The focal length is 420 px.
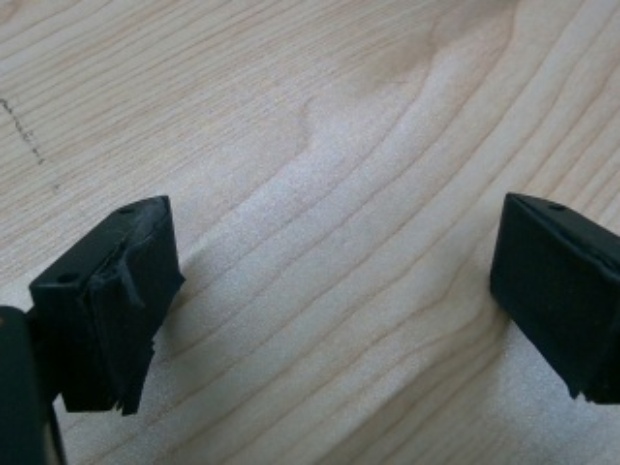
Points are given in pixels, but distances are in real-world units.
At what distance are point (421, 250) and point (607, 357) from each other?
0.052 metres

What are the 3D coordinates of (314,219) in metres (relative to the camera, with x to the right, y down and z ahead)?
(0.001, -0.003, 0.116)

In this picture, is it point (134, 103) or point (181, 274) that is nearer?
point (181, 274)

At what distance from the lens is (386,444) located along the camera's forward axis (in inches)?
3.72

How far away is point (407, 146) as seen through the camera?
0.412 ft

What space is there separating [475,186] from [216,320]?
8.1 centimetres

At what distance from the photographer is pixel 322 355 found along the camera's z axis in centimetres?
10.2

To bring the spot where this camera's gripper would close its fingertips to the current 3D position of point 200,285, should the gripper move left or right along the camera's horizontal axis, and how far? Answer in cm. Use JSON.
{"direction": "left", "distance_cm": 3.3}

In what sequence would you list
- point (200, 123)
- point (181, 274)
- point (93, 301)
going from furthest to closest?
point (200, 123) > point (181, 274) > point (93, 301)

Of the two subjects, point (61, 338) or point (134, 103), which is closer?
point (61, 338)

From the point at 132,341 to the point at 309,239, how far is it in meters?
0.054

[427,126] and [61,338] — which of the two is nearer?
[61,338]

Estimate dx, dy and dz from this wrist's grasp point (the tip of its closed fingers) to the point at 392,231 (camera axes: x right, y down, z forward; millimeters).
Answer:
(18, 4, 7)

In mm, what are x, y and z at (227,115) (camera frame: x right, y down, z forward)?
(-26, -36, 130)

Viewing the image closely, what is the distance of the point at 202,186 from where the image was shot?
120 mm

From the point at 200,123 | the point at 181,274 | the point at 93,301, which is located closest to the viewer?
the point at 93,301

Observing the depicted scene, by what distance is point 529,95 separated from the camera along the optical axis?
0.133 m

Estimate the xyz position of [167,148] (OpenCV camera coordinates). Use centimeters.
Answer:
(-4.3, -2.5, 12.6)

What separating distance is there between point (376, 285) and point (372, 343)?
0.58 inches

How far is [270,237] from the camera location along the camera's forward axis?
0.114 metres

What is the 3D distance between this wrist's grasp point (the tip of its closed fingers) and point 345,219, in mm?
10

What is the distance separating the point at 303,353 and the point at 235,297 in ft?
0.073

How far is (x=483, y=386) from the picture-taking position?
0.099 m

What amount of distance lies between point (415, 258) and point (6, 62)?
0.148 metres

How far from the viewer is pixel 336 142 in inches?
4.97

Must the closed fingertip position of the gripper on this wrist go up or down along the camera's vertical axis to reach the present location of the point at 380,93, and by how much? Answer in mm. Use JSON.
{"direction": "up", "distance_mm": 39}

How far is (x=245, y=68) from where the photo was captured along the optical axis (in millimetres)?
137
